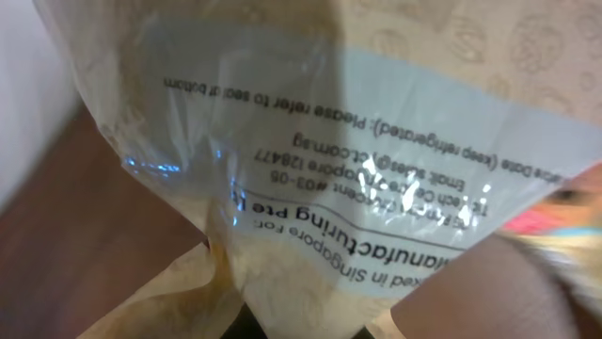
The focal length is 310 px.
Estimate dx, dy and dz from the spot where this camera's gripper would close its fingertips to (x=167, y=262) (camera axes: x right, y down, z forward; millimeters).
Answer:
(-114, 47, 172)

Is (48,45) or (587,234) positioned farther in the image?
(48,45)

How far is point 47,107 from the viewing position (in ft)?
0.912

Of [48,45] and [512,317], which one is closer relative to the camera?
[512,317]

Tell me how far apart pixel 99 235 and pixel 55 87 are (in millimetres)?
140

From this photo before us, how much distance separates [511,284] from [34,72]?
0.407m

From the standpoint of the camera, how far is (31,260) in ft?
0.956

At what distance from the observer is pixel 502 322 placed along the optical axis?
0.220 meters

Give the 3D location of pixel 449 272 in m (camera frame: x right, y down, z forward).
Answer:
(0.113, 0.078, 0.227)

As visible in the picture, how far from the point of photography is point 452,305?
8.90 inches

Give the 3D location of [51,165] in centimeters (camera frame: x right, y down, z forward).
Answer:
(-23.9, -0.3, 29.3)

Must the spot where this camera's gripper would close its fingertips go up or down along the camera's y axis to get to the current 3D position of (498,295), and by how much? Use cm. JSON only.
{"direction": "down", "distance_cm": 5.8}

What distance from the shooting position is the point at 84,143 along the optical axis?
0.288 metres

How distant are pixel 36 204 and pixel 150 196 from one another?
4.90 inches

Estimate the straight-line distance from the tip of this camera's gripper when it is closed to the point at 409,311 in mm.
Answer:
177

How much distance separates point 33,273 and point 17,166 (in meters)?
0.105

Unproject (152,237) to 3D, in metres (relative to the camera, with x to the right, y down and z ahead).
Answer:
(-0.130, 0.062, 0.271)

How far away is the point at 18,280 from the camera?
0.961 feet

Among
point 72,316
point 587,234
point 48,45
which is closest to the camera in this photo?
point 587,234

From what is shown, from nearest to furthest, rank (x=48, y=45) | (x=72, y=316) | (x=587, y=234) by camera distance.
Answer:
(x=587, y=234), (x=48, y=45), (x=72, y=316)

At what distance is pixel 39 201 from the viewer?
293mm

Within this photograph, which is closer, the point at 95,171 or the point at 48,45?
the point at 48,45

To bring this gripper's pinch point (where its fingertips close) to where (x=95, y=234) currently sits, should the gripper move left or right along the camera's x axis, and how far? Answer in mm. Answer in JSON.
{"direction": "left", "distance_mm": 188}

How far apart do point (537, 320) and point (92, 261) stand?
36.8 cm

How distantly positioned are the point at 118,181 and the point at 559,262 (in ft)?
1.183

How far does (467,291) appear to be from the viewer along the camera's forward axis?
225 mm

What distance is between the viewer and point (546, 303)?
216 mm
